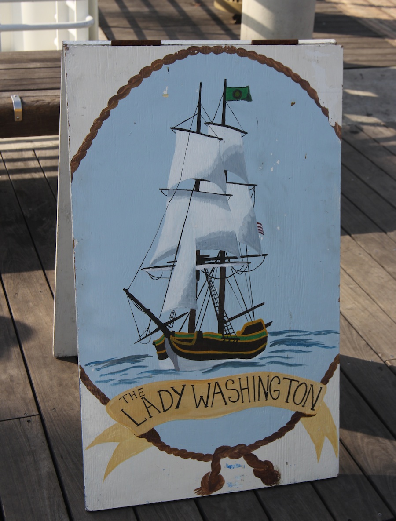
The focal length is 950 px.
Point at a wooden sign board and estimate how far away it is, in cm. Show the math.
Pixel: (201, 264)
Opposite edges: (201, 45), (201, 495)
Apparent size = 495 − 45 = 450 px
Real size ≈ 98.0 cm
Distance from the camera = focal length × real size / apparent size = 950 × 98.0 / 450 = 206.9 cm
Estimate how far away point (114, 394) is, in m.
2.063
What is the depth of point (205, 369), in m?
2.092
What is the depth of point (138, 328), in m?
2.049
